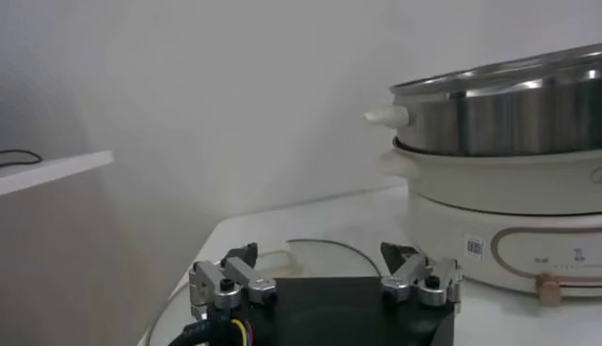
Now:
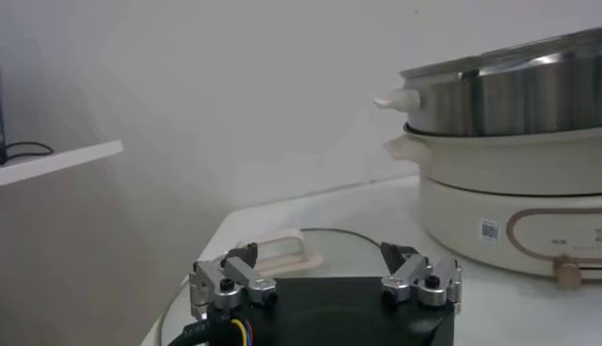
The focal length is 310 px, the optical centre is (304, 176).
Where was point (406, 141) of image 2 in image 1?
[395, 156]
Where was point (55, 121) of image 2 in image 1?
[45, 126]
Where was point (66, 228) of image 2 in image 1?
[53, 234]
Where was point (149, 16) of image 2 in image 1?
[142, 23]
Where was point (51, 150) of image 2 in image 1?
[39, 159]
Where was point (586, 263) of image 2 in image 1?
[566, 281]
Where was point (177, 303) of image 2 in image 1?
[165, 315]
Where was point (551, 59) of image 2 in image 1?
[534, 85]
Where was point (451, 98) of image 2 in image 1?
[438, 117]
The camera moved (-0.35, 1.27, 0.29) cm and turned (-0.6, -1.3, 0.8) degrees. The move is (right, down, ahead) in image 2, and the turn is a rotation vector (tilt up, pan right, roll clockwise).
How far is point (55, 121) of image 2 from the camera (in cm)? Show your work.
Same point in image 1: (45, 126)
Lens distortion: small
With the camera's turn undone = (45, 126) rotated by (0.6, 1.3, -0.8) degrees = (56, 127)
Shift in y = 127 - 121 = 6 px, too small to triangulate
Depth ≈ 67.3 cm
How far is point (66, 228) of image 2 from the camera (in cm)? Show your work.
Same point in image 1: (53, 234)
Lens distortion: small
With the camera's turn undone = (53, 234) rotated by (0.6, 1.3, -0.8) degrees = (66, 233)
Shift in y = 233 - 228 = 5 px, too small to triangulate
Depth ≈ 74.2 cm
